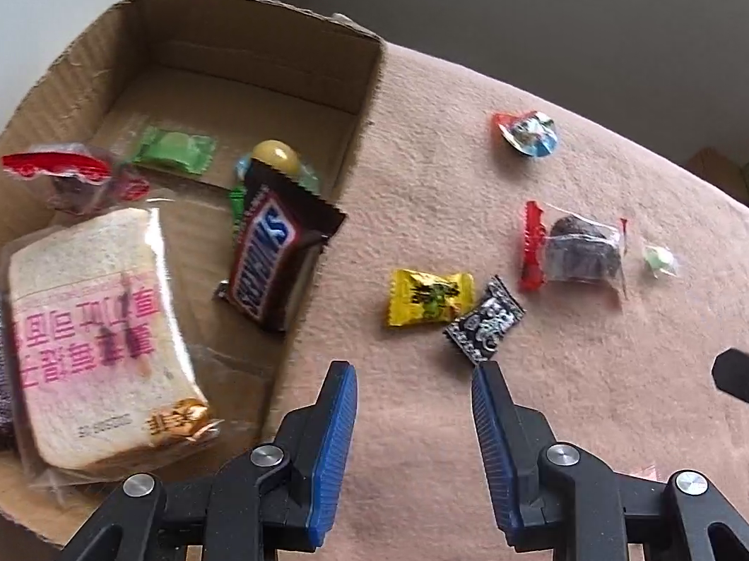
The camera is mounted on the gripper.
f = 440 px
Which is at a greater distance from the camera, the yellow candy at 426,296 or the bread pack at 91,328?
the yellow candy
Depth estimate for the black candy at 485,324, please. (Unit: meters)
0.219 meters
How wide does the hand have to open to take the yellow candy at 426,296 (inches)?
1.0 inches
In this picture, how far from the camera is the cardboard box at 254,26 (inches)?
8.1 inches
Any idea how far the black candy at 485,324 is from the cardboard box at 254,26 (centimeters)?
20.8 centimeters
